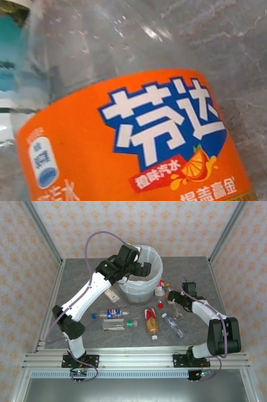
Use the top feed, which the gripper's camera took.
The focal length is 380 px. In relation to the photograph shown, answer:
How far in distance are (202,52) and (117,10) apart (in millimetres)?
50

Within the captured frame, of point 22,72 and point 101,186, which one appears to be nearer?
point 101,186

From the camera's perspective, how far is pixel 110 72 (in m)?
0.111

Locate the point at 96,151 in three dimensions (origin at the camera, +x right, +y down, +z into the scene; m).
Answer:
(-0.010, 0.014, 0.103)

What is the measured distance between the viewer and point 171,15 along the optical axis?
0.178 meters

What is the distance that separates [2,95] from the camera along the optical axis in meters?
0.154

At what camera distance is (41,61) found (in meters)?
0.126

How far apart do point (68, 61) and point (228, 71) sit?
7.5 cm

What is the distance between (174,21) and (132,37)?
5.9cm

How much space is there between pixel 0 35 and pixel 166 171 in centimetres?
9.7

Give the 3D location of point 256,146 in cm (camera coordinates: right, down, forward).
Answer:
(5.1, 2.0, 15.1)

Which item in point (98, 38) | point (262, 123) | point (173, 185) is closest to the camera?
point (173, 185)

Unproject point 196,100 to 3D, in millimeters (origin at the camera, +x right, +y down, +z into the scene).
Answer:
(19, 0, 114)

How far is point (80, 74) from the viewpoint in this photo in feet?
0.370

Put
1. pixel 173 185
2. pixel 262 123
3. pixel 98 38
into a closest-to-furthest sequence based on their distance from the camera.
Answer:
pixel 173 185, pixel 98 38, pixel 262 123

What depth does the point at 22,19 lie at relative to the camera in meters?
0.169

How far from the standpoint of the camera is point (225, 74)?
162mm

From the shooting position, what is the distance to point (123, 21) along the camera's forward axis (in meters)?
0.131

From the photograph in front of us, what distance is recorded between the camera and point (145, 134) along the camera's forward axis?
10.3 cm

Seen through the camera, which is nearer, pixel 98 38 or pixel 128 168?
pixel 128 168

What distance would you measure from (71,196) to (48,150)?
0.050 feet

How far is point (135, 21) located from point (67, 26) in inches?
0.88
